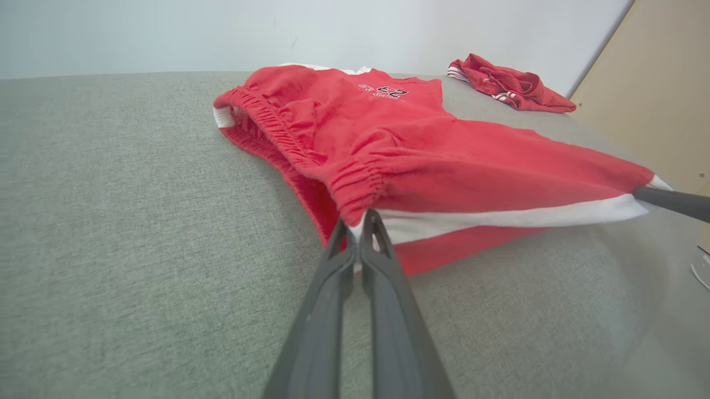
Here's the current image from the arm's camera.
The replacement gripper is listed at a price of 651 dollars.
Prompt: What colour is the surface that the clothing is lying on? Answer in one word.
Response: Grey

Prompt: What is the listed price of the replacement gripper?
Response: 651 dollars

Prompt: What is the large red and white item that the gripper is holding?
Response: A piece of clothing

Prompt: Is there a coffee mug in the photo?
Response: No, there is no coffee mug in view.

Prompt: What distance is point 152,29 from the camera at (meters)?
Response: 0.396

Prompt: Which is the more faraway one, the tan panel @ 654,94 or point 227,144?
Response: tan panel @ 654,94

